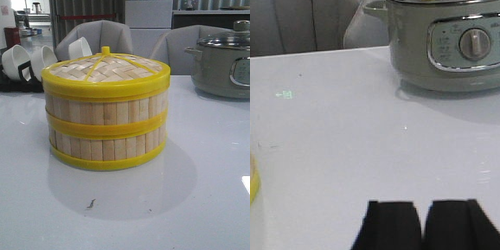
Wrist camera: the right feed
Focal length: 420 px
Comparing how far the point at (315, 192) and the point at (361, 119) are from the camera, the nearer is the point at (315, 192).
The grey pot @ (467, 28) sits 53.1 centimeters from the camera.
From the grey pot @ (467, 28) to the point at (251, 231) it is 34.1 centimeters.
